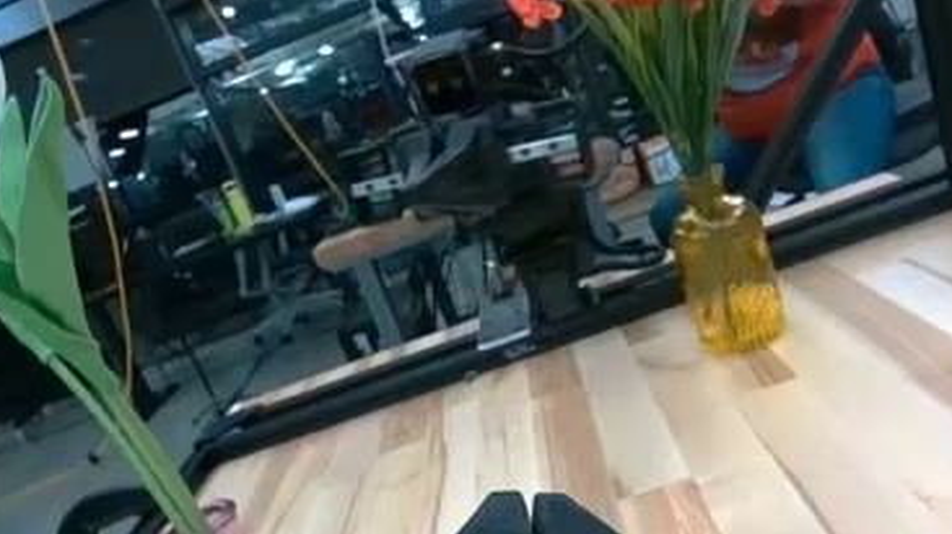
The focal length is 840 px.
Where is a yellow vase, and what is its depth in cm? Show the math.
Pixel: (727, 273)
Edge pixels: (703, 180), (747, 353)
Size in the image = √((747 - 703)² + (353 - 180)²) = 179 px
Physical size ≈ 12.5 cm
Distance = focal length · physical size / size in the image = 840 · 12.5 / 179 = 58.7 cm
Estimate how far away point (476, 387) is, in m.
0.734
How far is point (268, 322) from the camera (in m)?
5.092
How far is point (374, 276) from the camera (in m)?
2.134
